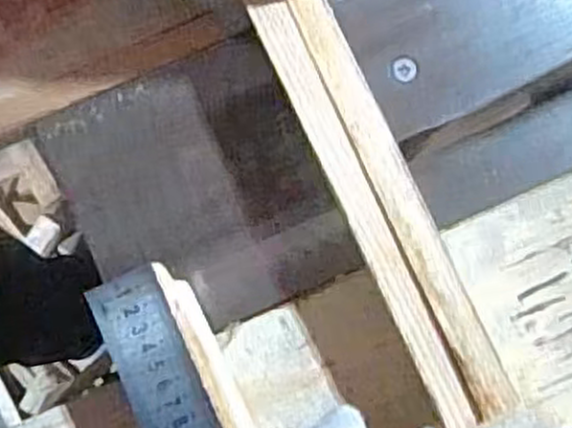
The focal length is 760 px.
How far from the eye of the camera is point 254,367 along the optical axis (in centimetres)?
42.5

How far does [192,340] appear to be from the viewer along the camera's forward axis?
1.263 ft

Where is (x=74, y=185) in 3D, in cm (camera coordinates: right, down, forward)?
(-11.9, -1.6, 44.1)

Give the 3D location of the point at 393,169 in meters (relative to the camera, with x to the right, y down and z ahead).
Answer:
(0.054, -0.022, 0.379)

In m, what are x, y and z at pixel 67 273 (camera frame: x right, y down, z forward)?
(-0.131, 0.036, 0.470)

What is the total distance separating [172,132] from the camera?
444 mm

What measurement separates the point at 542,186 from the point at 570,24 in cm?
9.8

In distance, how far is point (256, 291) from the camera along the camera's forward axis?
0.431 metres

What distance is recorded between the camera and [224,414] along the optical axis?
379 millimetres

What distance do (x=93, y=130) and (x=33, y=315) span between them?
0.120 metres

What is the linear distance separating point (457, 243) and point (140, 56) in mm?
211

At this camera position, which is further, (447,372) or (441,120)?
(441,120)

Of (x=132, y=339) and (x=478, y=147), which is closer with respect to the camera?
(x=132, y=339)

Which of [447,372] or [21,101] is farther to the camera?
[21,101]

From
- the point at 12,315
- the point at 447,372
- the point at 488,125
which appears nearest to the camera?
the point at 447,372

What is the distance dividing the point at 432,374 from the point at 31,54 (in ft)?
0.947

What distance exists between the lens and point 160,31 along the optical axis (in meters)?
0.443

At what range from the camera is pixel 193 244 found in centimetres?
43.5

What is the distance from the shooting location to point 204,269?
0.432 m

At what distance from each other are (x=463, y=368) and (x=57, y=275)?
252 millimetres

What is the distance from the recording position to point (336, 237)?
0.430m

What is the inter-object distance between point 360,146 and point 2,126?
0.684 ft

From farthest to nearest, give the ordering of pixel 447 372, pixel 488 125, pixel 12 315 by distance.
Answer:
pixel 12 315 → pixel 488 125 → pixel 447 372
